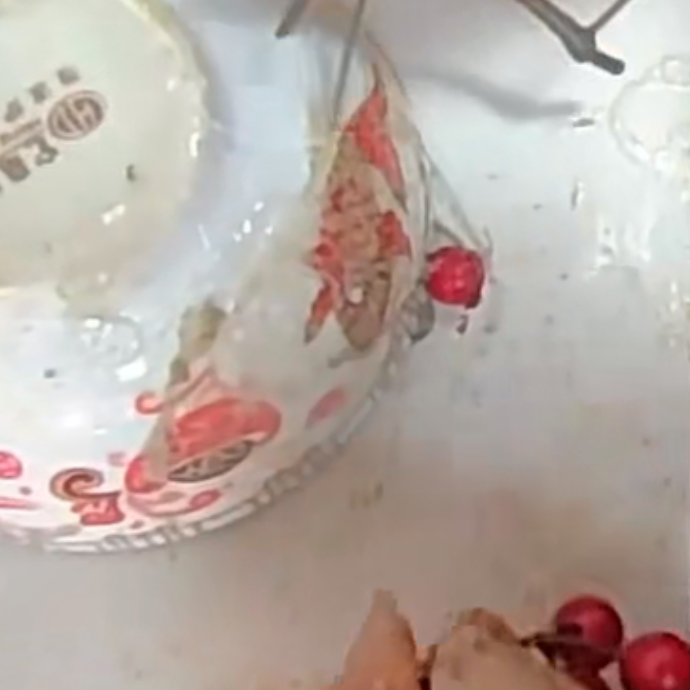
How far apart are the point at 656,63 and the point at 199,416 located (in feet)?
0.37

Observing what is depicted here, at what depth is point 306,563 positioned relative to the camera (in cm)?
22.9

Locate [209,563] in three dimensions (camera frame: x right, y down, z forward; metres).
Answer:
(-0.022, 0.037, 0.229)

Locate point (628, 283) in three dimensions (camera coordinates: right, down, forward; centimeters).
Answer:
(5.3, -1.1, 23.6)

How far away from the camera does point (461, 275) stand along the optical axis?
225mm

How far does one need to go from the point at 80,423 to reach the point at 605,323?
97mm

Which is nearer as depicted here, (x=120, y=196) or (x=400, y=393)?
(x=120, y=196)

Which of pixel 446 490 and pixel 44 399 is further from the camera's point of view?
pixel 446 490

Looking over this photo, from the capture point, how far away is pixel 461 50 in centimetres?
24.1

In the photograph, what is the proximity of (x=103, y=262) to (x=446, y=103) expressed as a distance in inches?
3.47

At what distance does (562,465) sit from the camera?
0.753 feet

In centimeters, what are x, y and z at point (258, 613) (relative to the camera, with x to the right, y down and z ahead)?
(-1.4, 4.5, 22.8)

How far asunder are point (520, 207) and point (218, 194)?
0.07 m

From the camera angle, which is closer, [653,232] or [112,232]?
[112,232]

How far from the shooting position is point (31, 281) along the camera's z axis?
0.576 ft

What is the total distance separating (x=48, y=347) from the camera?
18.4 cm

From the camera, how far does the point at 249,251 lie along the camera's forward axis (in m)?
0.19

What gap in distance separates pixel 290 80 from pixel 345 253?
0.089 ft

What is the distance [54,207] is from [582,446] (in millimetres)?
103

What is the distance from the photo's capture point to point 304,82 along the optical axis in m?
0.20

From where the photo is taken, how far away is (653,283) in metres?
0.24
